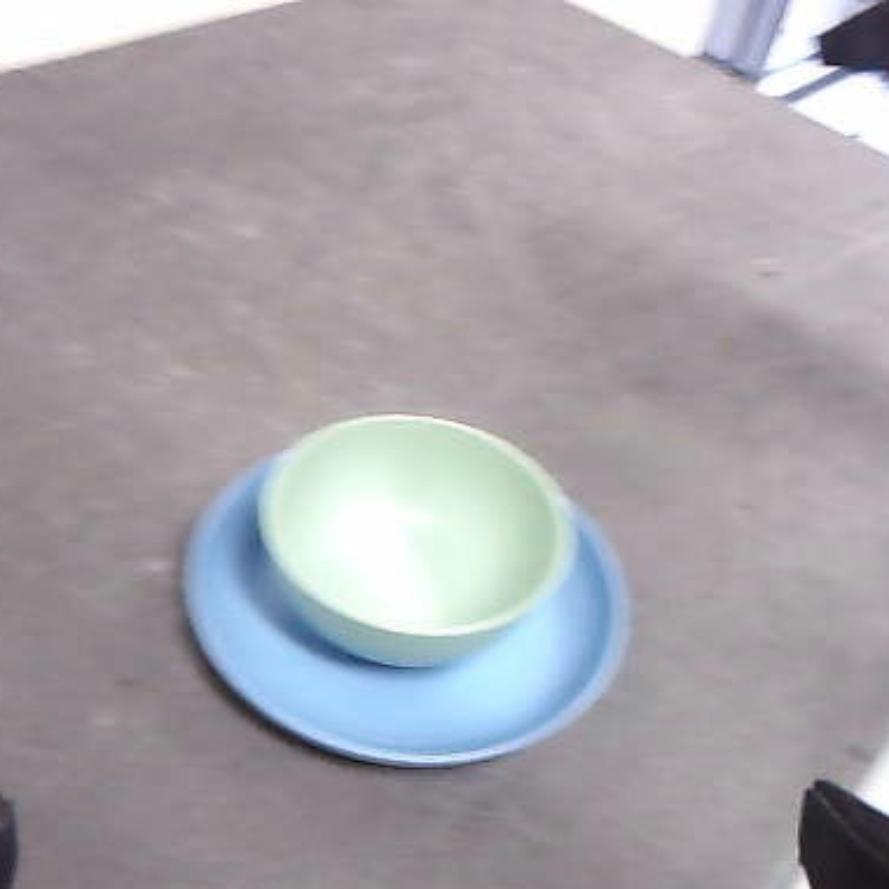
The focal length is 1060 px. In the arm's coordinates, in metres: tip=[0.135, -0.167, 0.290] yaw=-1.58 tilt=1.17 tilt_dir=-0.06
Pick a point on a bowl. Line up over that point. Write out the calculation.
Bowl: pixel (412, 532)
Going straight down, the gripper lands: below the picture
Offset right in the picture: about 0.026 m
Offset up in the picture: about 0.322 m
Picture right, in the arm's axes = (cos(yaw), sin(yaw)) = (cos(-1.58), sin(-1.58)) = (-0.009, -1.000)
Picture up, in the arm's axes = (-sin(yaw), cos(yaw)) = (1.000, -0.009)
Move = offset right * picture right + offset up * picture up = 0.026 * (-0.009, -1.000) + 0.322 * (1.000, -0.009) = (0.322, -0.029) m
Target = tip + move = (0.135, -0.167) + (0.322, -0.029) = (0.457, -0.196) m
Length of the move = sqrt(0.322^2 + (-0.029)^2) = 0.323 m
Lined up before the move (within 0.02 m)? 0.323 >= 0.02, so no
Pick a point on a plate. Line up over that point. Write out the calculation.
Plate: pixel (548, 677)
Going straight down, the gripper lands: below the picture
Offset right in the picture: about 0.089 m
Offset up in the picture: about 0.242 m
Picture right, in the arm's axes = (cos(yaw), sin(yaw)) = (cos(-1.58), sin(-1.58)) = (-0.009, -1.000)
Picture up, in the arm's axes = (-sin(yaw), cos(yaw)) = (1.000, -0.009)
Move = offset right * picture right + offset up * picture up = 0.089 * (-0.009, -1.000) + 0.242 * (1.000, -0.009) = (0.241, -0.091) m
Target = tip + move = (0.135, -0.167) + (0.241, -0.091) = (0.376, -0.258) m
Length of the move = sqrt(0.241^2 + (-0.091)^2) = 0.258 m
Lined up before the move (within 0.02 m)? 0.258 >= 0.02, so no
